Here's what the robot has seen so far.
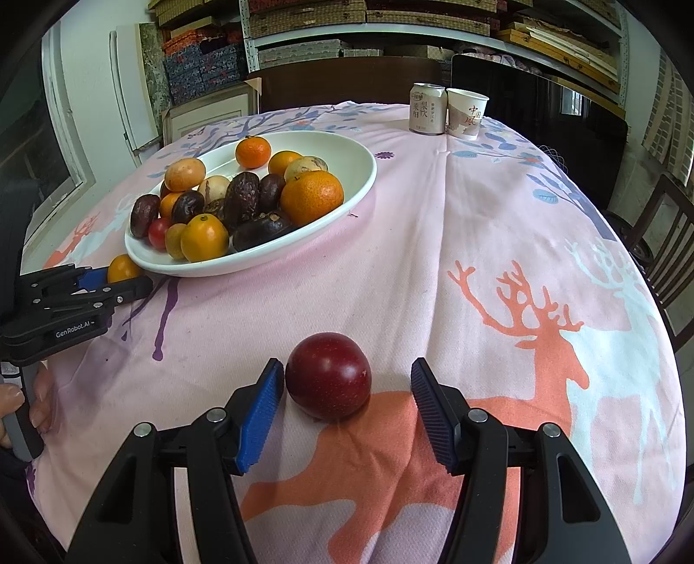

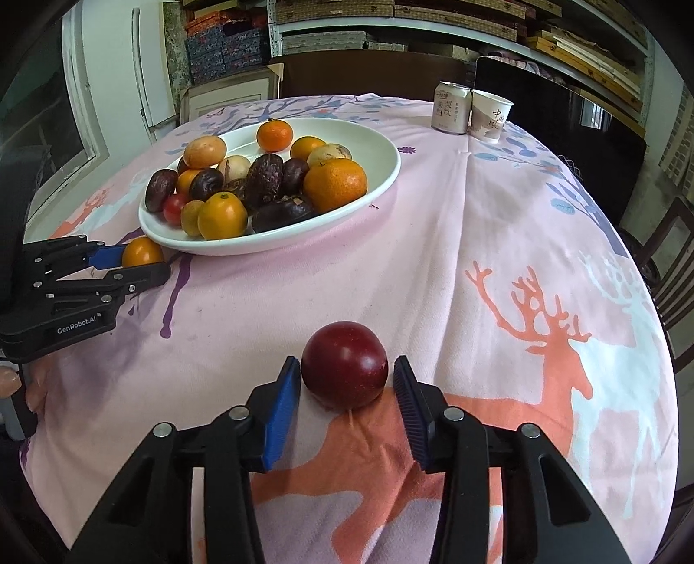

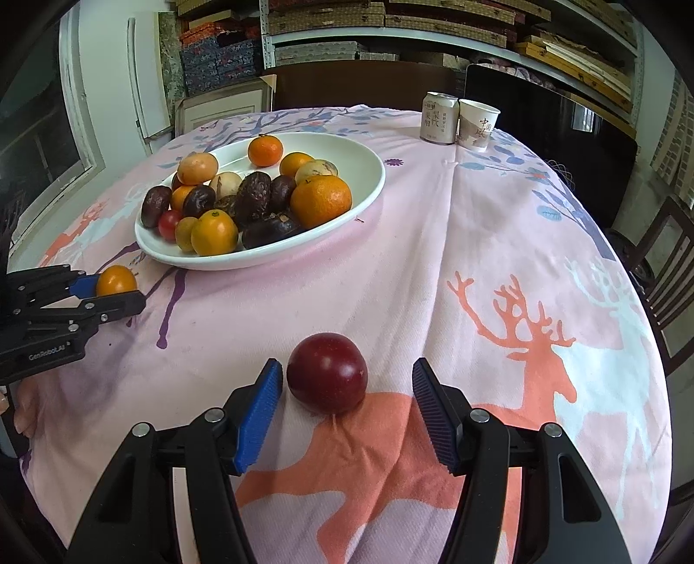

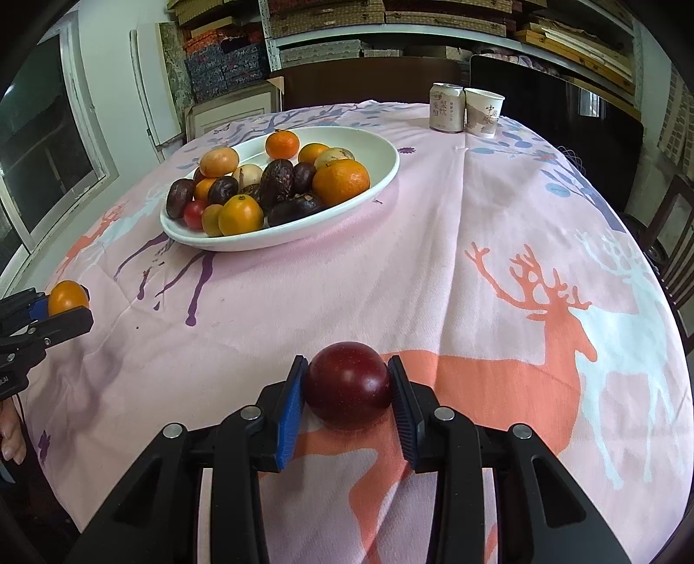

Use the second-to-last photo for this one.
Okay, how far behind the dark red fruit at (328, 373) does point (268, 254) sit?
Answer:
Approx. 5.3 cm.
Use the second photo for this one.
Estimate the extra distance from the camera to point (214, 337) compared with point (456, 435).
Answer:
Approx. 7.7 cm.
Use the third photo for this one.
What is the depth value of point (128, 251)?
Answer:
Approx. 21.8 cm.
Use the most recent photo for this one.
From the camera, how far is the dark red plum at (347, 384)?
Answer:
Approx. 9.8 cm.
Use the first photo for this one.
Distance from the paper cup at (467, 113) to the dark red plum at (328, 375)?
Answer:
Approx. 43.8 cm.
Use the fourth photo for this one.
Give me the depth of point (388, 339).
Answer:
Approx. 14.4 cm.
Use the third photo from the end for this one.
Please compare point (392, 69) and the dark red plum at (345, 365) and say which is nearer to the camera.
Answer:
The dark red plum at (345, 365).
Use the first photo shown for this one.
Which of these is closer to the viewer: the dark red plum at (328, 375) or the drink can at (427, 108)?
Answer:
The dark red plum.
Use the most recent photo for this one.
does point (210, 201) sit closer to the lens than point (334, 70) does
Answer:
Yes.
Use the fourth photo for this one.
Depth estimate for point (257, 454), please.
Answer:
Approx. 6.4 cm.
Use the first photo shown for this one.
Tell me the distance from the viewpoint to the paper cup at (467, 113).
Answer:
Approx. 32.3 cm.
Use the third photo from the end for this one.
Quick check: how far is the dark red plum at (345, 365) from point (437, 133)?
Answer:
Approx. 41.2 cm.
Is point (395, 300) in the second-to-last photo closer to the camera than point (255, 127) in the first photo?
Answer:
Yes.
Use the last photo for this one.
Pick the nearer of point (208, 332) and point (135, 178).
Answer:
Point (208, 332).
